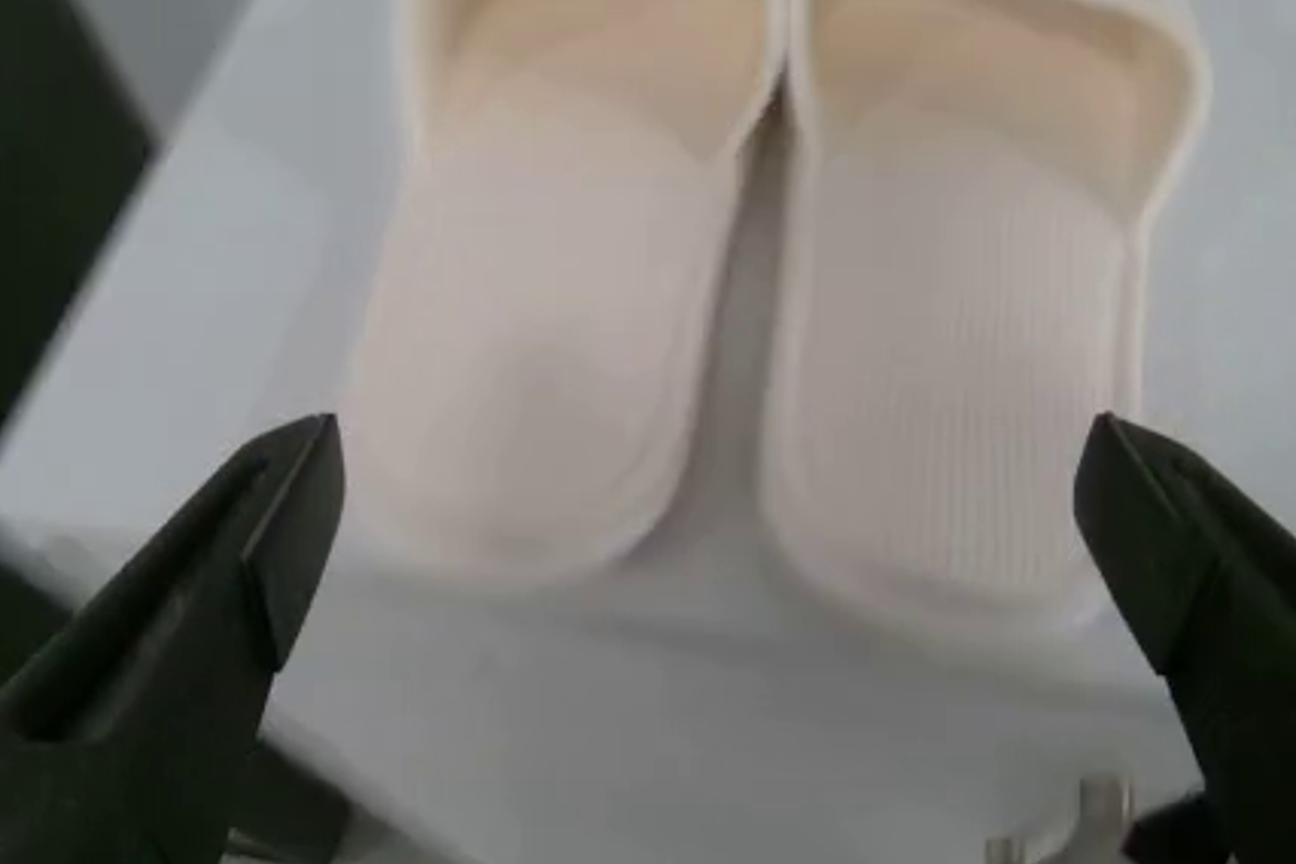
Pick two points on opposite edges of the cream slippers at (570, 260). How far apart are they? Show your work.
Physical size ≈ 7.9 cm
Opposite edges: (387, 234), (716, 281)
Size in pixels = √((716 − 387)² + (281 − 234)²) = 332 px
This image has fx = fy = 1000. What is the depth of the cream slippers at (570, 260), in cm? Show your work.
Distance from the camera = focal length × physical size ÷ size in pixels = 1000 × 7.9 ÷ 332 = 23.8 cm
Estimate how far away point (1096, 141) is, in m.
0.243
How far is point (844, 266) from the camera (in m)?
0.225
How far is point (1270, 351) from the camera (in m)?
0.233
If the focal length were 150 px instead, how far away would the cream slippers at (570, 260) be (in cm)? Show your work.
Distance from the camera = focal length × physical size ÷ size in pixels = 150 × 7.9 ÷ 332 = 3.6 cm
